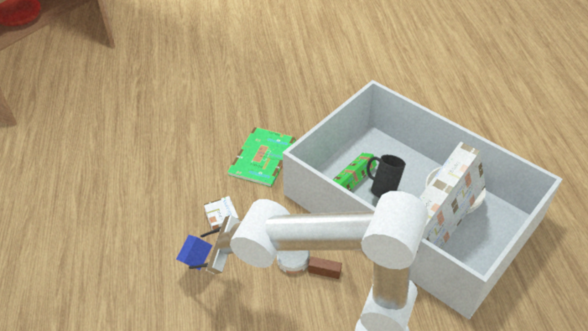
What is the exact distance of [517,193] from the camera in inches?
63.02

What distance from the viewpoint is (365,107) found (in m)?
1.784

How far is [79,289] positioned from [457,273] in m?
0.915

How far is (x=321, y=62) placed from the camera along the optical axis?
208.5 cm

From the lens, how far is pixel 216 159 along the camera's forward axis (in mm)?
1766

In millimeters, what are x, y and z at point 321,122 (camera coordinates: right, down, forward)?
(77, -118, 1625)

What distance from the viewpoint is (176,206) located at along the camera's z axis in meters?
1.645

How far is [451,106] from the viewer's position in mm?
1923

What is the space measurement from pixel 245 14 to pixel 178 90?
1.634ft

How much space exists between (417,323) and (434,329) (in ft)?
0.142

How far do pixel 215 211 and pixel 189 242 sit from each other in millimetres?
180

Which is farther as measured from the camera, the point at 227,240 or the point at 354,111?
the point at 354,111

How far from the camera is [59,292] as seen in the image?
146.3cm

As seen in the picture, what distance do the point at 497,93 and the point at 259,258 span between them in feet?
3.821

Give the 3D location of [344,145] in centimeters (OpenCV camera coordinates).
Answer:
(15.4, -6.2, 180.0)

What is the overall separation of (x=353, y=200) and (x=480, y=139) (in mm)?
412

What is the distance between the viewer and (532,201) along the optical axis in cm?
157.9

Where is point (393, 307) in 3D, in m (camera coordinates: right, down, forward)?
(0.202, 0.287, 1.188)

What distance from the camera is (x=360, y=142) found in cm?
180.7
